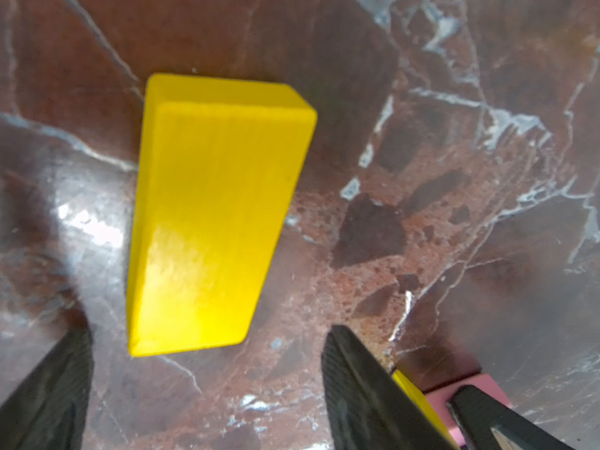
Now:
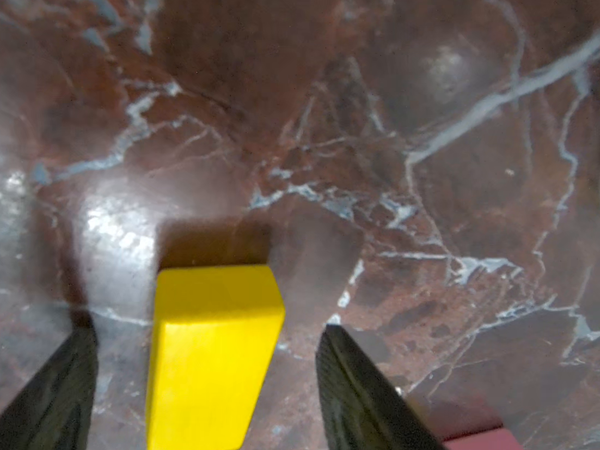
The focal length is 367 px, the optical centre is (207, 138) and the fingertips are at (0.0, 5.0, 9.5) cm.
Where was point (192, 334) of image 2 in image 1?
[197, 123]
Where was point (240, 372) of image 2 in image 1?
[255, 207]
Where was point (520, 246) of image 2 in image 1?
[554, 101]
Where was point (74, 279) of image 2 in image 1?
[35, 78]
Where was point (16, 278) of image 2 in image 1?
out of view
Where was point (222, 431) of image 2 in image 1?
[225, 313]
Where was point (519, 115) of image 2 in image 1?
out of view
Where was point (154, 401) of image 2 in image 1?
[143, 247]
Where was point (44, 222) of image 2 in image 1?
out of view
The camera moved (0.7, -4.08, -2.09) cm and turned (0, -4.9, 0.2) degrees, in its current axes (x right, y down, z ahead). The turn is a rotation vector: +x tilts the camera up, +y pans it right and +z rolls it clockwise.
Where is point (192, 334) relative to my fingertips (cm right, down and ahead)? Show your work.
Match in image 1: (197, 123)
Lens distortion: small
Corrected for the turn = (197, 123) rotated by (0, 4.9, -0.2) degrees = (228, 123)
Parallax in y = 123 - 334 = -211 px
Pixels from centre = 123 - 138 = -15 px
Depth = (focal length * move down - pixels from centre * move ahead) / parallax = (367 * (-4.08) - (-15) * (-2.09)) / (-211) = (-1497.36 - 31.35) / (-211) = -1528.71 / (-211) = 7.2 cm
Right of the camera ≈ -0.3 cm
Down from the camera ≈ 3.6 cm
Offset = (right, down, depth) - fingertips = (-0.3, 3.6, 7.2) - (0.0, 5.0, 9.5) = (-0.3, -1.4, -2.3) cm
Would the fingertips close on that exact spot? no
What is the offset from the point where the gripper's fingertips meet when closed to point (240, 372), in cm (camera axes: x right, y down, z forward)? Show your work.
Match in image 1: (255, 207)
Lens distortion: small
Corrected for the turn = (255, 207) rotated by (0, 4.9, -0.2) degrees = (288, 208)
Parallax in y = 208 - 372 = -164 px
Pixels from centre = 208 - 138 = 70 px
Depth = (focal length * move down - pixels from centre * move ahead) / parallax = (367 * (-4.08) - 70 * (-2.09)) / (-164) = (-1497.36 - (-146.3)) / (-164) = -1351.06 / (-164) = 8.2 cm
Right of the camera ≈ 0.7 cm
Down from the camera ≈ 4.9 cm
Offset = (right, down, depth) - fingertips = (0.7, 4.9, 8.2) - (0.0, 5.0, 9.5) = (0.7, -0.1, -1.3) cm
Would the fingertips close on that exact spot? yes
